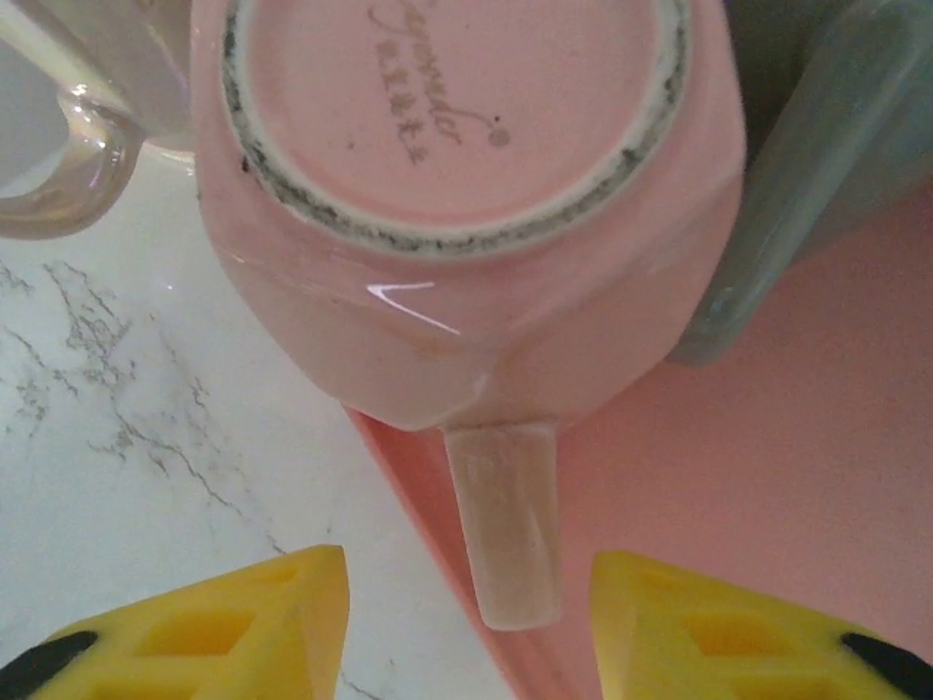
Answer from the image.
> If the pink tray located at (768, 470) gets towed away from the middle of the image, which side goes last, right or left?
left
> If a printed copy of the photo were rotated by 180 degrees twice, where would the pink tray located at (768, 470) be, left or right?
right
